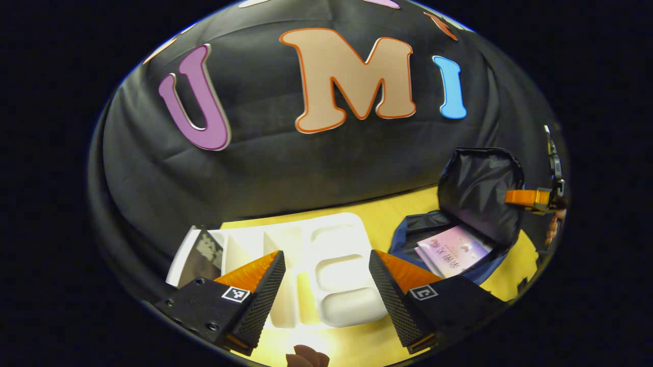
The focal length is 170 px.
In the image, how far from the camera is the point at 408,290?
0.213 feet

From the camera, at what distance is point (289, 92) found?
0.30 m

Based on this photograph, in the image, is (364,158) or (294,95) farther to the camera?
(364,158)

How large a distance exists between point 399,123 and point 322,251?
39.9 centimetres

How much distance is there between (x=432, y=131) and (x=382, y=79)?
25.0cm

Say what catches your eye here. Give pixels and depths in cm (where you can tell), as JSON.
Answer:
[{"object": "pink book", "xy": [451, 255]}, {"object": "white moulded bookshelf", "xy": [331, 265], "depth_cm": 23.2}, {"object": "open schoolbag", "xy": [474, 214]}]

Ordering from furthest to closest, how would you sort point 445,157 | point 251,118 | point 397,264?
1. point 445,157
2. point 251,118
3. point 397,264

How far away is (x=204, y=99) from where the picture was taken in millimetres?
250

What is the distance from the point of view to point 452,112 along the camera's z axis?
363mm

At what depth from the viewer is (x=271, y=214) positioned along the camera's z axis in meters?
0.53

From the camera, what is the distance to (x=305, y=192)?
0.47m

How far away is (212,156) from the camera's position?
382mm

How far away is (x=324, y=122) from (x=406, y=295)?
0.38 m

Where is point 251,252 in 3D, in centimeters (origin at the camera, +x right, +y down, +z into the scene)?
(-17.0, 17.0, 31.8)

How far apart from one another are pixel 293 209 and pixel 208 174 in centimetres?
30.7

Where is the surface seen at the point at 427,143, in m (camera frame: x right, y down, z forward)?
(0.327, -0.157, 0.436)

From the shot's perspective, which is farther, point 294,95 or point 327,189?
point 327,189

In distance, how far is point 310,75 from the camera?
0.880 feet
